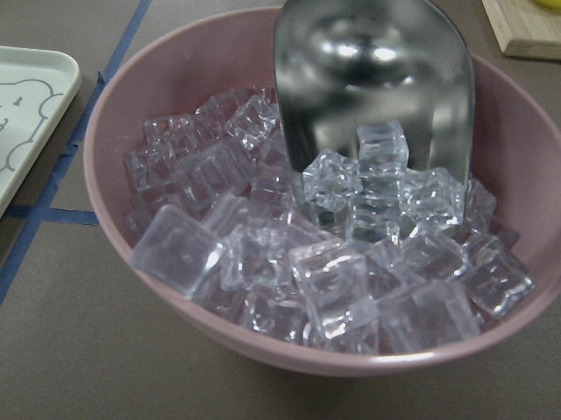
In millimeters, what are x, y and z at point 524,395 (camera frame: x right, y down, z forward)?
(125, 95, 208)

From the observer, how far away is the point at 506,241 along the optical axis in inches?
7.40

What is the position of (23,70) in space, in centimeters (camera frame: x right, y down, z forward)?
(-21.0, -11.6, 33.1)

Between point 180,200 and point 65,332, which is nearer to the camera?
point 180,200

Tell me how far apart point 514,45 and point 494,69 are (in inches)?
8.24

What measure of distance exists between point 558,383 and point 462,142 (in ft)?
0.46

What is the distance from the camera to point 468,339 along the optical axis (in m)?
0.13

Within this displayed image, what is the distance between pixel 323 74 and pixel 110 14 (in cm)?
29.0

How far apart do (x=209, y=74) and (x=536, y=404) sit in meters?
0.24

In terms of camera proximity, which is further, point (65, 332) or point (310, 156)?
point (65, 332)

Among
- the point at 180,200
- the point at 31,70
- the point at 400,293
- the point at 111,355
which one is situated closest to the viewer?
the point at 400,293

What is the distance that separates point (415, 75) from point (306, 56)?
0.05 meters

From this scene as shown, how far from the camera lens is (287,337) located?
146 millimetres

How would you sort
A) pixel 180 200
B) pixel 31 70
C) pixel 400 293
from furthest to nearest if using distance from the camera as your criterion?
pixel 31 70 → pixel 180 200 → pixel 400 293

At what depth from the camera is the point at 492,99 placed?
20.7cm

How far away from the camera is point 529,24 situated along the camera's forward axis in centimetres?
37.3

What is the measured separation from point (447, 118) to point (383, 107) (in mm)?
30

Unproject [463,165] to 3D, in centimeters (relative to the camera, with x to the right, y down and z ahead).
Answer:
(8.5, -2.2, 19.0)

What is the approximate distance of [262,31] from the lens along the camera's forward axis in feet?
0.75

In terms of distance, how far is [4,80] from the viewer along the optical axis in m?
0.32

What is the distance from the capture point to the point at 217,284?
149mm

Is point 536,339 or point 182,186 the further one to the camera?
point 536,339

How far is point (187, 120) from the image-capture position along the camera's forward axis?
0.711 feet
